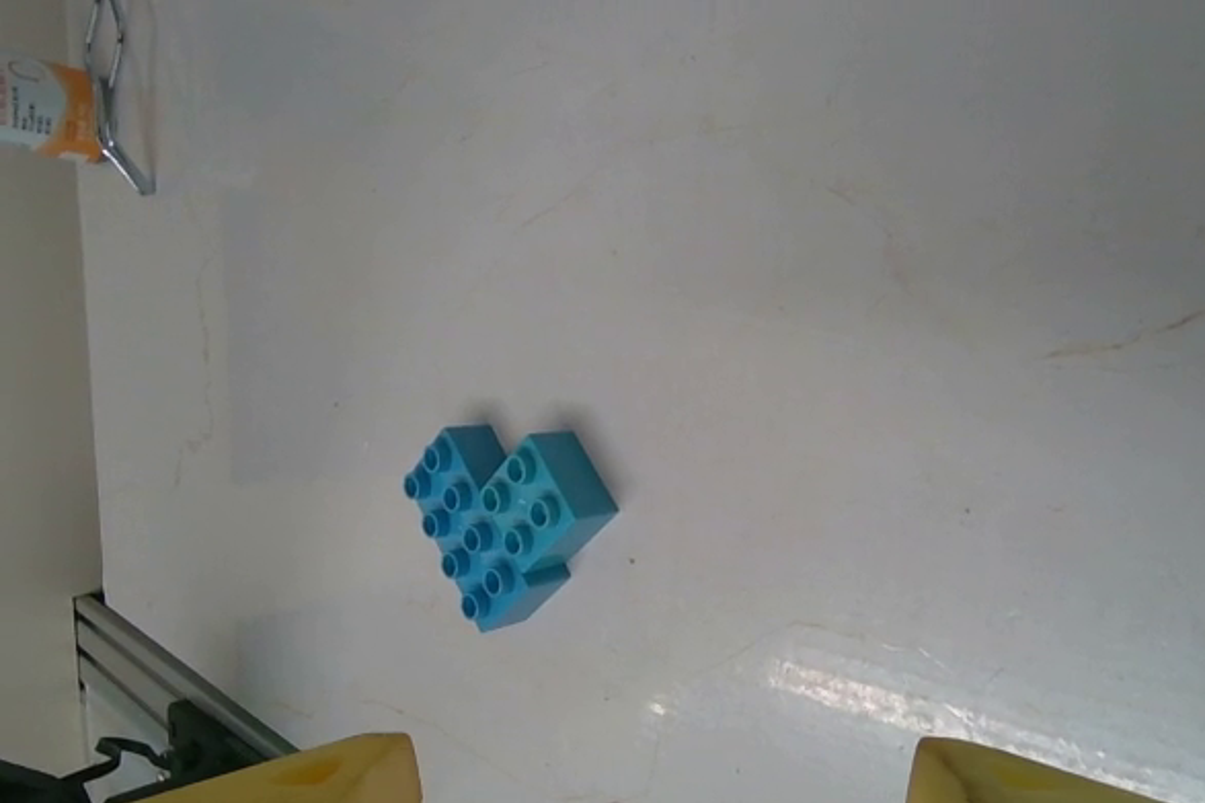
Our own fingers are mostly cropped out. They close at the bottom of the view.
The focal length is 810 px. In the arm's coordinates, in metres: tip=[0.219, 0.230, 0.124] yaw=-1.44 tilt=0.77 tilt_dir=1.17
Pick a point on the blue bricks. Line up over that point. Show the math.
Blue bricks: pixel (508, 524)
Where the gripper would land: (983, 598)
Offset right in the image ≈ -0.140 m
Offset up in the image ≈ 0.005 m
Image right, in the arm's axes = (cos(yaw), sin(yaw)) = (cos(-1.44), sin(-1.44)) = (0.130, -0.991)
Image up, in the arm's axes = (-sin(yaw), cos(yaw)) = (0.991, 0.130)
Move = offset right × image right + offset up × image up = -0.140 × (0.130, -0.991) + 0.005 × (0.991, 0.130) = (-0.013, 0.139) m
Target = tip + move = (0.219, 0.230) + (-0.013, 0.139) = (0.206, 0.369) m
Length of the move = √((-0.013)² + 0.139²) = 0.140 m
Lined up before the move (within 0.02 m)? 0.140 ≥ 0.02, so no
